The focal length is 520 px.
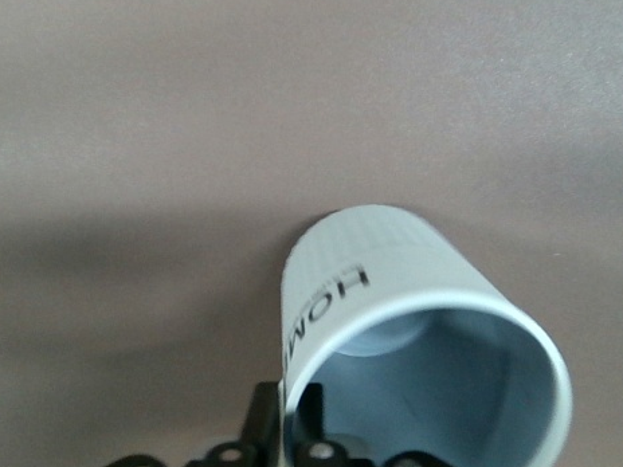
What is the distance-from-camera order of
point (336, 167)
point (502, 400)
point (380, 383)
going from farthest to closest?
point (336, 167), point (380, 383), point (502, 400)

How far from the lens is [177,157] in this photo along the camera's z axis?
0.24 metres

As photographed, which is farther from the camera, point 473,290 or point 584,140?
point 584,140

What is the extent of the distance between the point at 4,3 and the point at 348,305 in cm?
21.2

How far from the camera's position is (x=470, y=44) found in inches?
8.69

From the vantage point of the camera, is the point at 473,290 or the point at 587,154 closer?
the point at 473,290

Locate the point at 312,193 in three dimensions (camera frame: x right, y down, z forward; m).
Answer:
(0.000, -0.018, 0.235)

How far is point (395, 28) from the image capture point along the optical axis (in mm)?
222

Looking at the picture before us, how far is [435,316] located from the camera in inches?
8.68

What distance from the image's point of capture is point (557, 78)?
220 millimetres

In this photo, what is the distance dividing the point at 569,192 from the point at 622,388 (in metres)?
0.10

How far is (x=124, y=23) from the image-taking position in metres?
0.23

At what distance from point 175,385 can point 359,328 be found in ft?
0.50

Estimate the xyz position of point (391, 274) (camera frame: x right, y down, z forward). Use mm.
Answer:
(22, 11, 145)

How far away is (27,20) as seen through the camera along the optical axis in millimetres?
231

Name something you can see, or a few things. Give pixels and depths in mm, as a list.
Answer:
- cup [430, 346]: 213 mm

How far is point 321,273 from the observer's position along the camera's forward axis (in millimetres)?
166

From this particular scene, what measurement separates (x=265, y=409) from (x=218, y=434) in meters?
0.12
